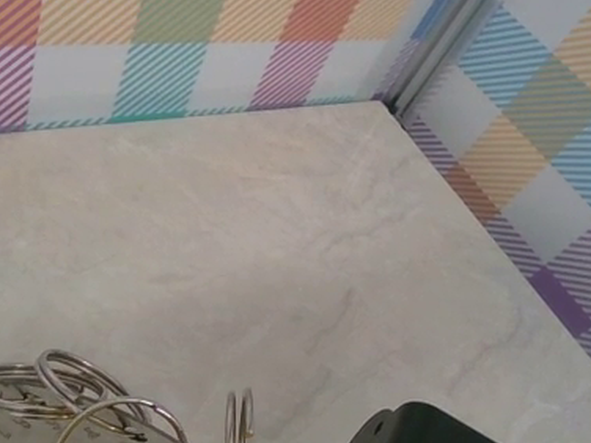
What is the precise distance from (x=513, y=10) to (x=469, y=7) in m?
0.049

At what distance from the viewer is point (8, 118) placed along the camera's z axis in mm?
547

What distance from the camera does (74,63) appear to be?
54.4cm

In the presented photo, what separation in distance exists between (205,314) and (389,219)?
0.876 ft

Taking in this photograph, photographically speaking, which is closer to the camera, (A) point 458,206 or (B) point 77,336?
(B) point 77,336

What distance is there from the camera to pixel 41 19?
0.492 m

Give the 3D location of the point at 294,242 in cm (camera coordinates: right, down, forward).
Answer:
(-0.2, 2.1, 60.0)

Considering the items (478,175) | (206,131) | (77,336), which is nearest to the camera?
(77,336)

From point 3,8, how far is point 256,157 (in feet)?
0.939

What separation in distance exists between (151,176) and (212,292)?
0.445ft

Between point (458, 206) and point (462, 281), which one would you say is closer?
point (462, 281)

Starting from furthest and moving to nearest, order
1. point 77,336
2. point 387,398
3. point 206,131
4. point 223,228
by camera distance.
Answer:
point 206,131 > point 223,228 > point 387,398 > point 77,336

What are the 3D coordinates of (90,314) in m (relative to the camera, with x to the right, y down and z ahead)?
(-0.156, 0.071, 0.454)

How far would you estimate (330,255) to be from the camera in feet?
2.001

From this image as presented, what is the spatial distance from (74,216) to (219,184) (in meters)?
0.153

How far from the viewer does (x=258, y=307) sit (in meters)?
0.529

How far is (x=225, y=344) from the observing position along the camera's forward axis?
1.608 feet

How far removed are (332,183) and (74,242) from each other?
0.300m

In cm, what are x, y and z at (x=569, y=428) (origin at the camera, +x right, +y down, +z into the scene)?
(25.7, 19.5, 59.7)

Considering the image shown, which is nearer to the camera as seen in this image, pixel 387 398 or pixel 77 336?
pixel 77 336

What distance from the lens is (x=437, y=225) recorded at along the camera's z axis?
71.6cm

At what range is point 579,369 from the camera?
0.659 m

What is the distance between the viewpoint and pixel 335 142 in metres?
0.739
